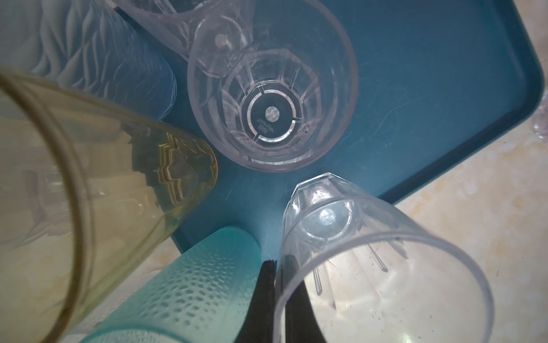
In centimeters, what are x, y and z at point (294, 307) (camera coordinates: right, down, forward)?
(0.6, 4.5, 6.5)

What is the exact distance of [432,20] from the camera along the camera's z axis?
188mm

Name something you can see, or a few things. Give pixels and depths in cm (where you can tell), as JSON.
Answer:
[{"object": "teal glass", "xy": [192, 291]}, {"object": "tray", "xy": [415, 88], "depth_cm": 19.0}, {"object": "short clear glass", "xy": [341, 252]}]

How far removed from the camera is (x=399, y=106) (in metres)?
0.191

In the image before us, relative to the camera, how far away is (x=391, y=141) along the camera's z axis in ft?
0.630

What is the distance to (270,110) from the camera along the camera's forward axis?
18.2 cm

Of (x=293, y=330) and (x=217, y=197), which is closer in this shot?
(x=293, y=330)

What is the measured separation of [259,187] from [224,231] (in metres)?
0.049

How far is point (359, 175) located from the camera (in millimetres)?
192

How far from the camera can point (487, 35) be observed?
0.192 m

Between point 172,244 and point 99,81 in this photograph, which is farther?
point 172,244

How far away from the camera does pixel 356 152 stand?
191mm

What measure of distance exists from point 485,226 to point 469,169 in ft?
0.201

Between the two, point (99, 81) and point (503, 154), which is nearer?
point (99, 81)

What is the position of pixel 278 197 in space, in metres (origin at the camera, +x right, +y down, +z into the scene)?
(0.002, 0.030, 0.188)

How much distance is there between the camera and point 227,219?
0.611 feet

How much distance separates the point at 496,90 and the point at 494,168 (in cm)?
7.5

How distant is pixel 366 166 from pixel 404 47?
115mm
